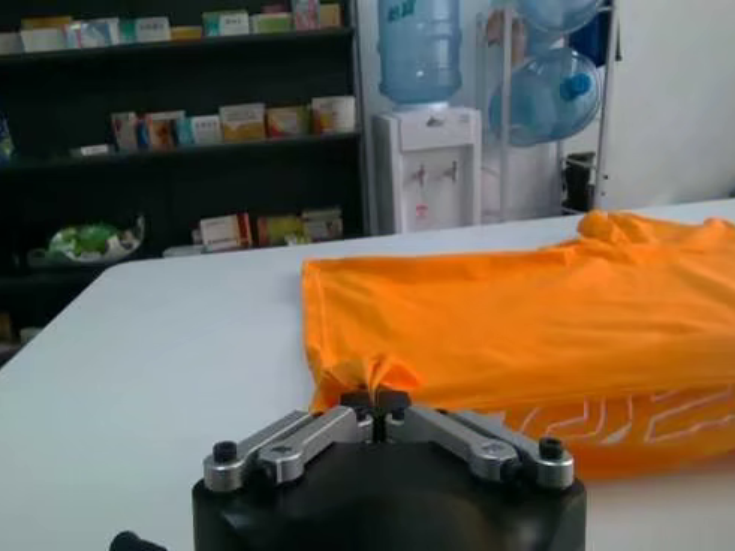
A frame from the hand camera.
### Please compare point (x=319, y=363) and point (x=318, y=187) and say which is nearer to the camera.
point (x=319, y=363)

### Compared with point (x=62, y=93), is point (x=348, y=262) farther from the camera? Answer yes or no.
no

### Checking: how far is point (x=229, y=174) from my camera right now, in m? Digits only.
1.82

